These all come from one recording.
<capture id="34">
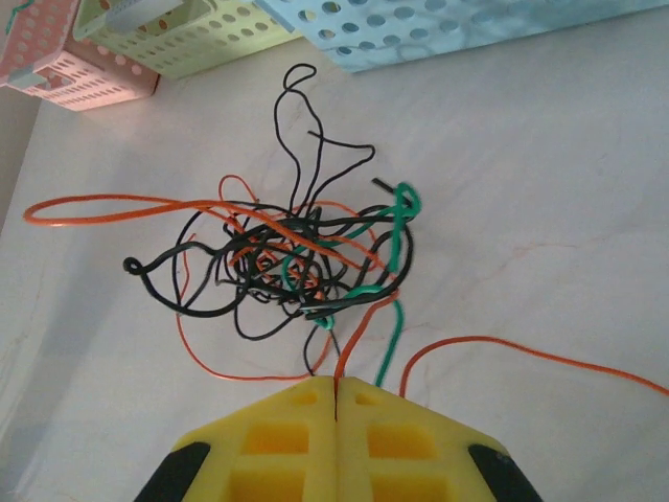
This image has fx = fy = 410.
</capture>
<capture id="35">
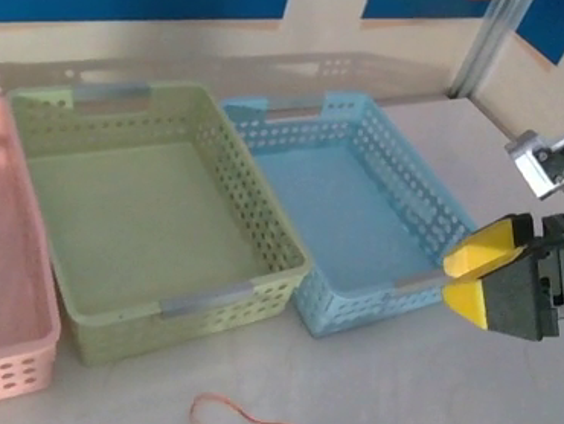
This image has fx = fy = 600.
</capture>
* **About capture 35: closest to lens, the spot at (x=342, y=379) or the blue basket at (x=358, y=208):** the spot at (x=342, y=379)
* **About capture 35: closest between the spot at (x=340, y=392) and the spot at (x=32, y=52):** the spot at (x=340, y=392)
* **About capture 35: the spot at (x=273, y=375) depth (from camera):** 54.5 centimeters
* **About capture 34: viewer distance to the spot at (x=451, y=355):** 17.2 centimeters
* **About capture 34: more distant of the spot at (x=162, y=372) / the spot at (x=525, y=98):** the spot at (x=162, y=372)
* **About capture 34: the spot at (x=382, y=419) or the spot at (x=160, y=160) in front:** the spot at (x=382, y=419)
